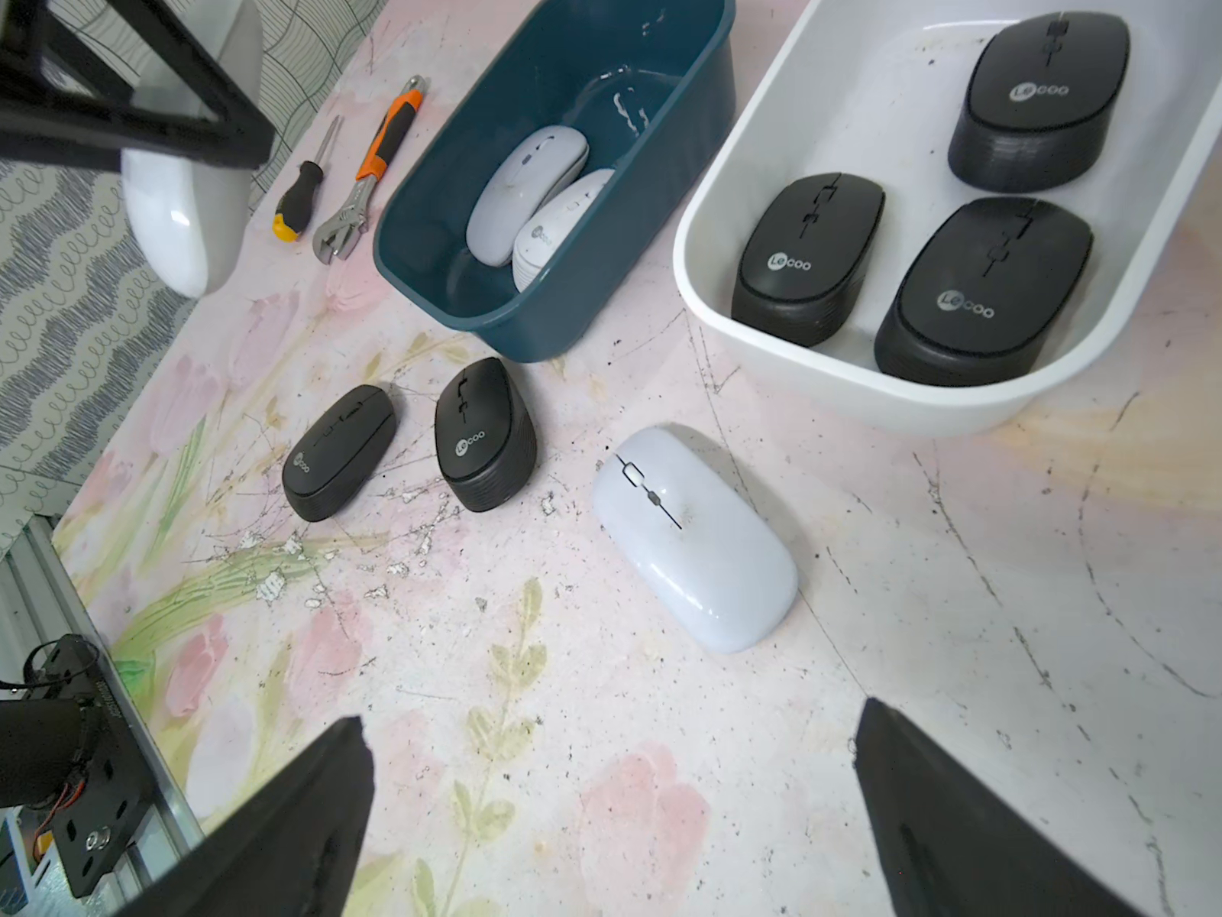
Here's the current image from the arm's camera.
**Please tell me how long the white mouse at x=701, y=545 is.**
0.108 metres

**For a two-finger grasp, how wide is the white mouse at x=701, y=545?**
0.055 metres

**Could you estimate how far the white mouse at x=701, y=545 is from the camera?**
0.226 metres

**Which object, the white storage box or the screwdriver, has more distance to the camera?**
the screwdriver

